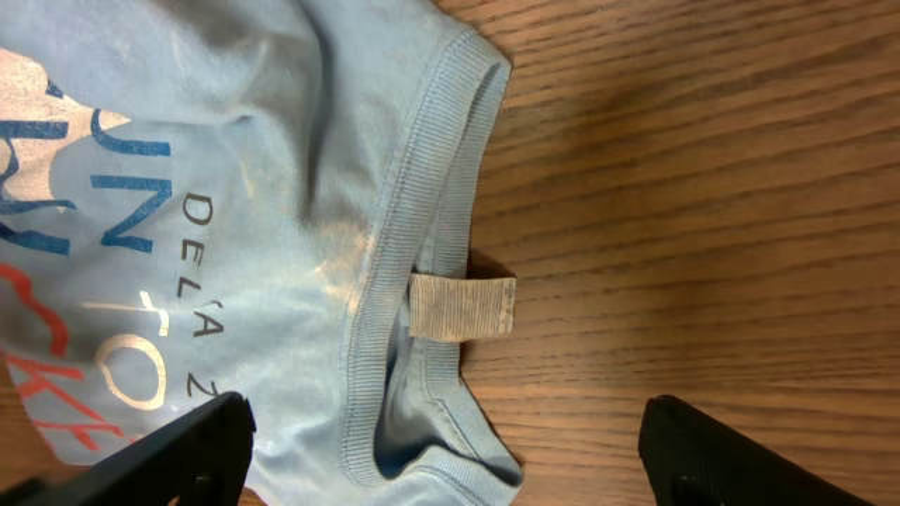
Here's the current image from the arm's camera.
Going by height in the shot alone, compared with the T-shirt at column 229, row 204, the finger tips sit lower.
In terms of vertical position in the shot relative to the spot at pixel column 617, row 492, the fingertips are further up.
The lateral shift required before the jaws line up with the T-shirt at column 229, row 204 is 8.5 centimeters to the left.
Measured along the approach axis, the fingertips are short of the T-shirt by 9.7 centimeters.
